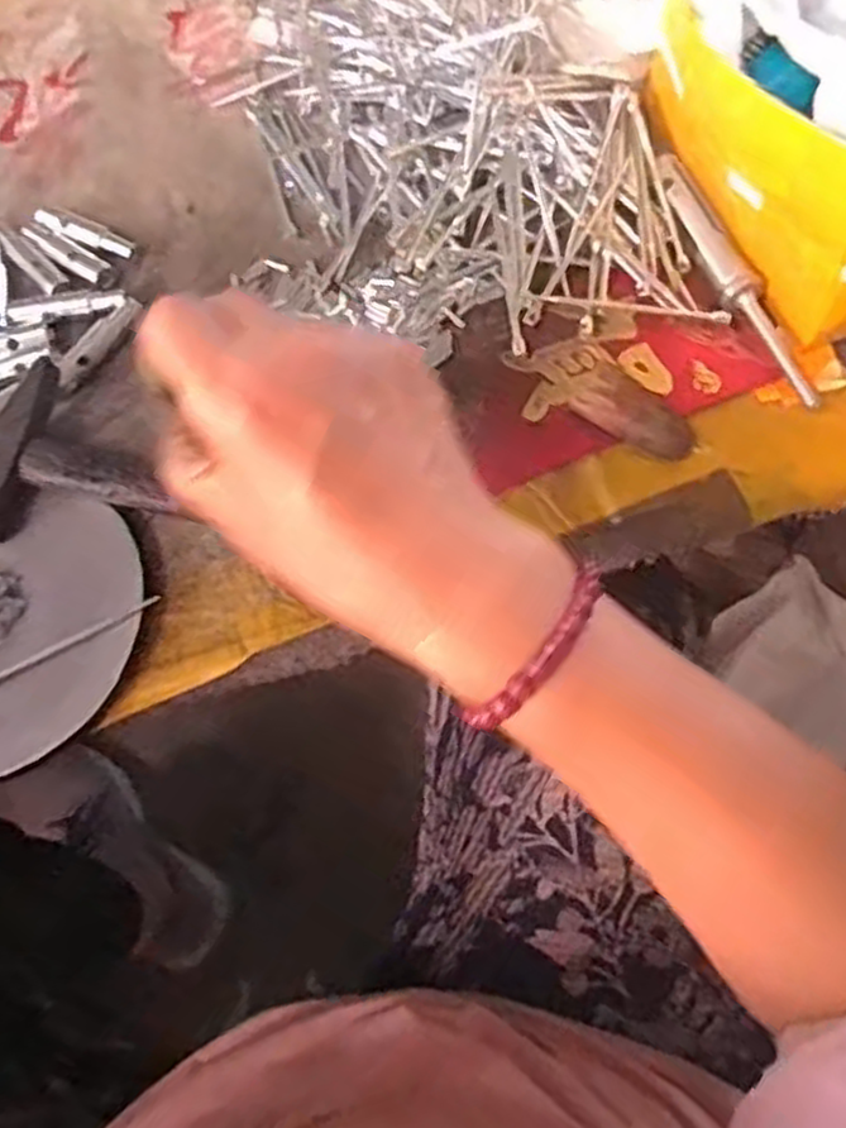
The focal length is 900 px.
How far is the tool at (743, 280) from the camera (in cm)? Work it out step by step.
Edge pixels: (669, 155), (807, 408)
True span across the view ≈ 12.3 cm
Span in the image = √((807 − 669)² + (408 − 155)²) = 288 px
Distance from the camera = focal length × true span ÷ span in the image = 900 × 12.3 ÷ 288 = 38.4 cm
